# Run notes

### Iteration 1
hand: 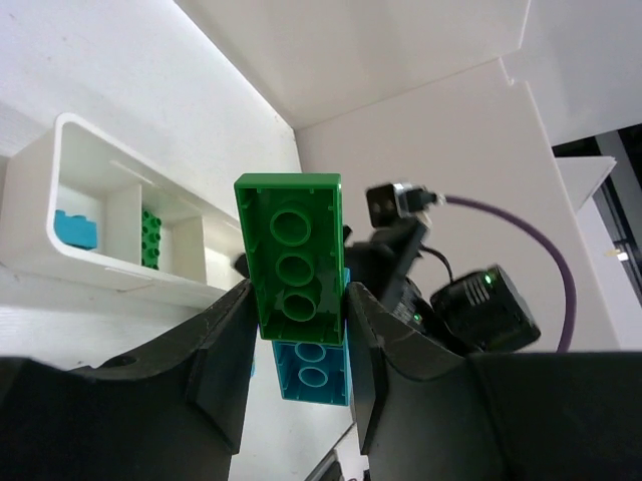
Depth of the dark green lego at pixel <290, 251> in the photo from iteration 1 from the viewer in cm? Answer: 13.2cm

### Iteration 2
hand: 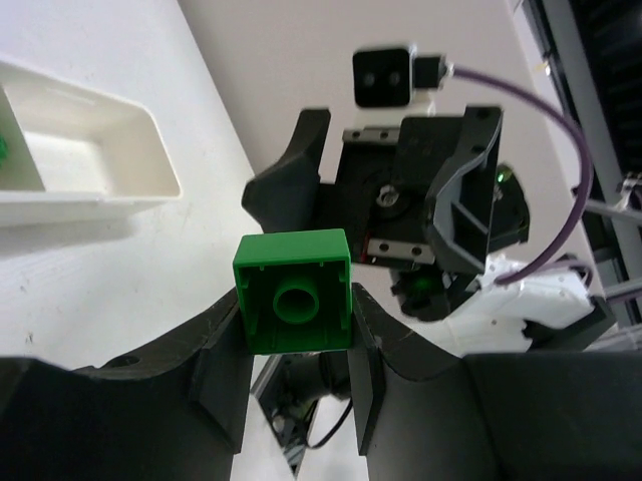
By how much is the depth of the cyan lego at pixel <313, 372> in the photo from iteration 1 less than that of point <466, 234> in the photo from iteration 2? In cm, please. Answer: 4.6cm
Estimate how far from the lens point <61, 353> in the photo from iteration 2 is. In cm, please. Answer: 27.1cm
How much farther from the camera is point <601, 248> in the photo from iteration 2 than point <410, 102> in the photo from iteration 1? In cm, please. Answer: 272.0cm
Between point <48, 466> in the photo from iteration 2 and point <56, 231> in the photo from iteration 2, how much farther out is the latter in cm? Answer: 26.4cm
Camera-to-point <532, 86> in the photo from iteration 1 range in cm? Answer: 104.6cm
